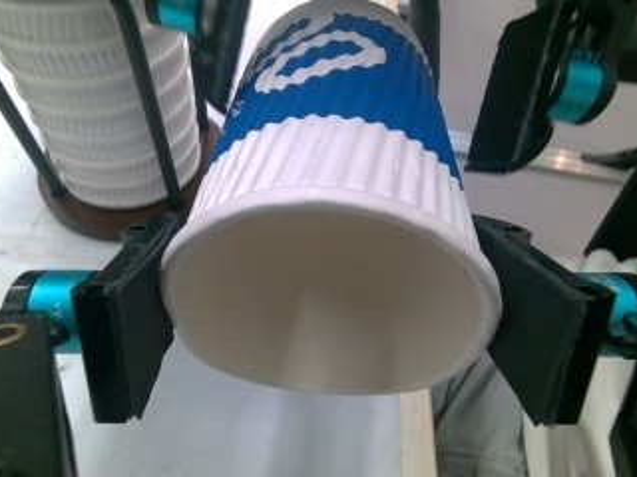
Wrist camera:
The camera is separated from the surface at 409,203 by 0.065 m.
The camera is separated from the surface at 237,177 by 0.071 m.
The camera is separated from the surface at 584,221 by 1.011 m.
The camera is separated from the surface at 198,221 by 0.070 m.
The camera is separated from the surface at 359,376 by 0.094 m.
